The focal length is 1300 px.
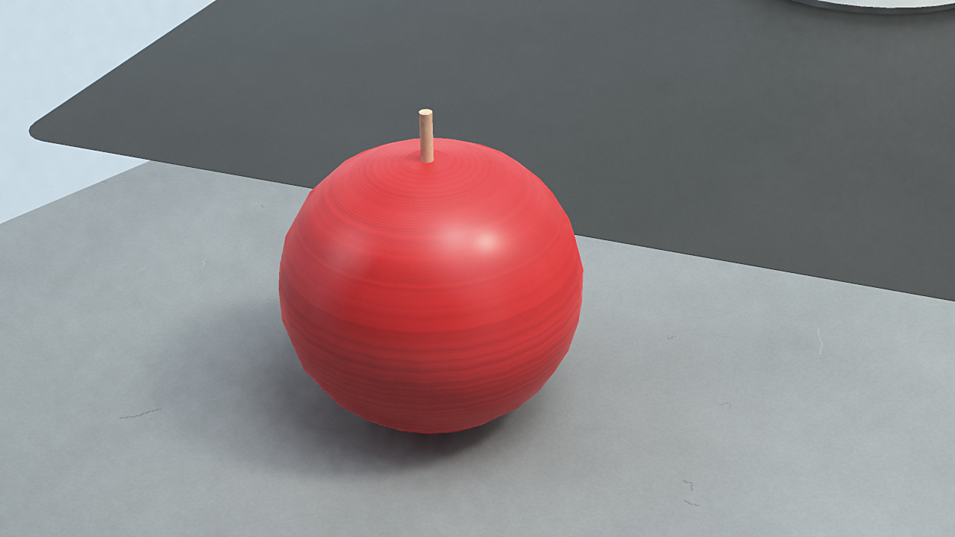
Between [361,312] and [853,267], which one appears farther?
[853,267]

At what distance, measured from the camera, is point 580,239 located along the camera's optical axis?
0.336 meters

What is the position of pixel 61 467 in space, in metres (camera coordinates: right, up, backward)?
(-0.084, -0.040, -0.262)

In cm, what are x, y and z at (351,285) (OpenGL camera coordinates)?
(-2.3, -0.3, -23.8)

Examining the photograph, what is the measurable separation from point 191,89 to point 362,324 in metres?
0.203

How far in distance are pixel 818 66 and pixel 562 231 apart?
20.6 cm

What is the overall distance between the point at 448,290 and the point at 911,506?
0.325ft

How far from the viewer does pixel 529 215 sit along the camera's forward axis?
0.809 feet

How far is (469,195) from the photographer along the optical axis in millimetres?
243

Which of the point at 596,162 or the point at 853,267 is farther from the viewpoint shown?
the point at 596,162

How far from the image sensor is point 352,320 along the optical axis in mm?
239

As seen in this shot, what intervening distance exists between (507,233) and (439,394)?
0.033 m

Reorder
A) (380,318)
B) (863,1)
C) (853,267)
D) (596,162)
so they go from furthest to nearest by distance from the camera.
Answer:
(863,1) → (596,162) → (853,267) → (380,318)

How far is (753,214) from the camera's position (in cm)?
34.5

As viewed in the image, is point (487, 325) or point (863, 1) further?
point (863, 1)

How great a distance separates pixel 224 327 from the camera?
304 millimetres

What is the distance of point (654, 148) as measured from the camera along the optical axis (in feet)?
1.240

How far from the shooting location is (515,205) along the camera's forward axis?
246 mm

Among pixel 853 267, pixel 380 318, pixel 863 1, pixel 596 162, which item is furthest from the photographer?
pixel 863 1

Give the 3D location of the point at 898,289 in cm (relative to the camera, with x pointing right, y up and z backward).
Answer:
(10.2, -0.5, -31.4)

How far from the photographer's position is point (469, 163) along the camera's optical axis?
9.87 inches

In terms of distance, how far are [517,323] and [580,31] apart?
0.234 meters

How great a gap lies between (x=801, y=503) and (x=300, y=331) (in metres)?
0.102
